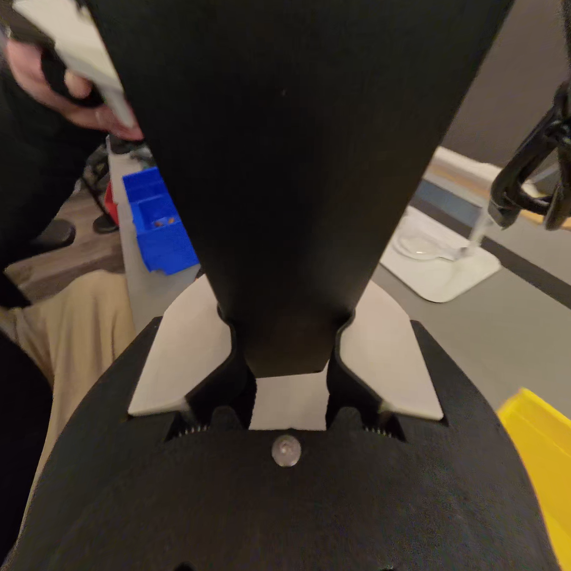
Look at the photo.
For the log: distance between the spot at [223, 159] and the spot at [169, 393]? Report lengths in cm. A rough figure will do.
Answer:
About 6 centimetres apart.
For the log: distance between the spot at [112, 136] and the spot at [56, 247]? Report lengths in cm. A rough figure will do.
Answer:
About 66 centimetres apart.
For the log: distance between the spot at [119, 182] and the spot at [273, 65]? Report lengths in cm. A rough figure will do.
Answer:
About 85 centimetres apart.
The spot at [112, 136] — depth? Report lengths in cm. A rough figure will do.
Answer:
That's 83 centimetres.
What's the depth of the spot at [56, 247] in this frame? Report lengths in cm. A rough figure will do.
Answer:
The depth is 40 centimetres.
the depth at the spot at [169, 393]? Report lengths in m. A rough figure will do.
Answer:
0.06 metres, roughly.
